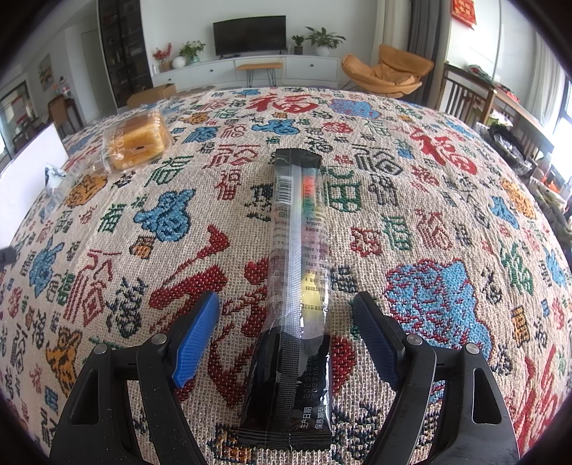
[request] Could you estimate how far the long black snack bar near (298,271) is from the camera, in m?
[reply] 0.110 metres.
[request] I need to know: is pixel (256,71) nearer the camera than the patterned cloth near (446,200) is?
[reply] No.
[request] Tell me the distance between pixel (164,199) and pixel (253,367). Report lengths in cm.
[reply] 15.4 centimetres.
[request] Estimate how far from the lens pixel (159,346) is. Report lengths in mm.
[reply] 63 millimetres.
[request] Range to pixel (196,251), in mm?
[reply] 139 millimetres.
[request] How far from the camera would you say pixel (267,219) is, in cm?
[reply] 15.6 centimetres.
